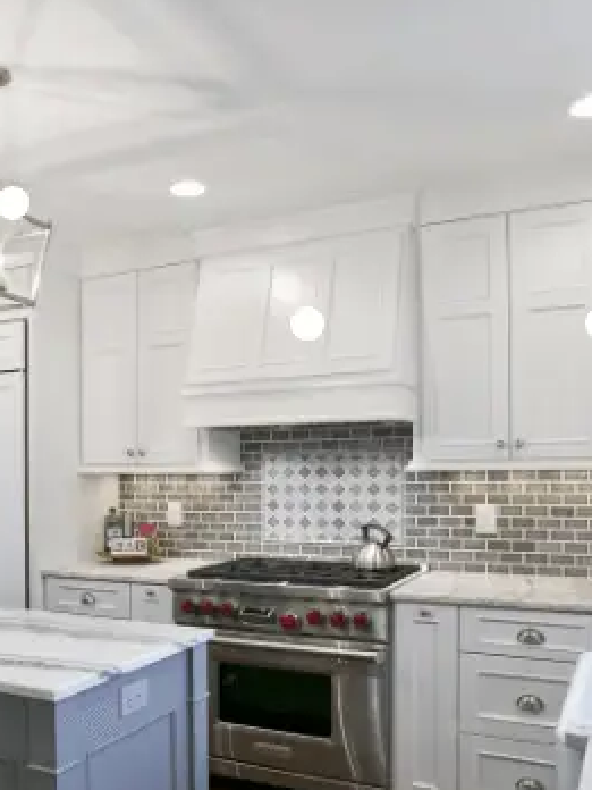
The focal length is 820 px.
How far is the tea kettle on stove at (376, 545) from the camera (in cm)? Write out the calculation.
Opposite edges: (373, 520), (373, 571)
Physical size ≈ 22.8 cm
Apparent size = 571 − 520 = 51 px
Depth = focal length × physical size / apparent size = 820 × 22.8 / 51 = 366.6 cm
